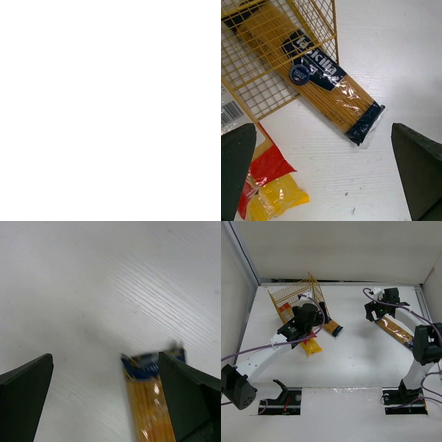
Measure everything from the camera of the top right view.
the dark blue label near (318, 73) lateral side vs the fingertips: Left
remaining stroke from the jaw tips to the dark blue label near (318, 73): 16.6 cm
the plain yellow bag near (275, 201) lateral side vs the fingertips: Left
